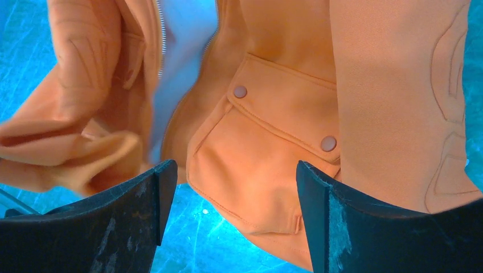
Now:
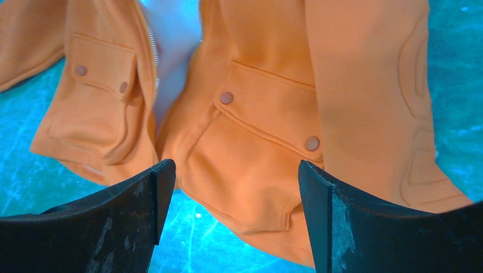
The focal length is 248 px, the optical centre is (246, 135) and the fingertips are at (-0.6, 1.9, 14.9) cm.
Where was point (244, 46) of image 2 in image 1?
[261, 38]
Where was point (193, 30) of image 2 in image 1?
[209, 19]
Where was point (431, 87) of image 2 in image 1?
[465, 88]
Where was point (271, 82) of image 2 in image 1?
[289, 78]
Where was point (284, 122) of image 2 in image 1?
[300, 120]
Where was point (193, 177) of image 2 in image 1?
[201, 172]
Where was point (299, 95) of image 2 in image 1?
[318, 92]
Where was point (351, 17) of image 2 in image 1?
[381, 7]
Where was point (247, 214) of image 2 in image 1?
[255, 214]
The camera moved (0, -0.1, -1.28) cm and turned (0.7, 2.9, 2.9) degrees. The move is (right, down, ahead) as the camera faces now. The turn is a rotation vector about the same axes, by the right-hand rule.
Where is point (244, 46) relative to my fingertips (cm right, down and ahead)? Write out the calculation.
In image 1: (261, 38)
Lens distortion: small
Corrected for the turn = (261, 38) rotated by (-0.7, -2.9, -2.9) degrees = (244, 41)
Shift in y = 41 − 46 = -5 px, too small to triangulate
Depth by eye ≈ 28.3 cm
Right of the camera = (x − centre x) × depth / focal length = (244 − 246) × 28.3 / 248 = -0.2 cm
Down from the camera = (y − centre y) × depth / focal length = (46 − 135) × 28.3 / 248 = -10.2 cm
From the fingertips = (right, down, depth) − fingertips = (-0.2, -10.2, 28.3) − (-0.6, 1.9, 14.9) = (0.4, -12.1, 13.4) cm
If I closed now, would that point be between the fingertips? no
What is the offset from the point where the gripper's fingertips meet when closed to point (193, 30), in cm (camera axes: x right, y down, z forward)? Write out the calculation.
In image 1: (209, 19)
Lens distortion: small
Corrected for the turn = (209, 19) rotated by (-0.7, -2.9, -2.9) degrees = (191, 24)
Shift in y = 24 − 30 = -6 px, too small to triangulate
Depth by eye ≈ 31.5 cm
Right of the camera = (x − centre x) × depth / focal length = (193 − 246) × 31.5 / 248 = -6.7 cm
Down from the camera = (y − centre y) × depth / focal length = (30 − 135) × 31.5 / 248 = -13.3 cm
From the fingertips = (right, down, depth) − fingertips = (-6.7, -13.3, 31.5) − (-0.6, 1.9, 14.9) = (-6.1, -15.2, 16.6) cm
If I closed now, would that point be between the fingertips? no
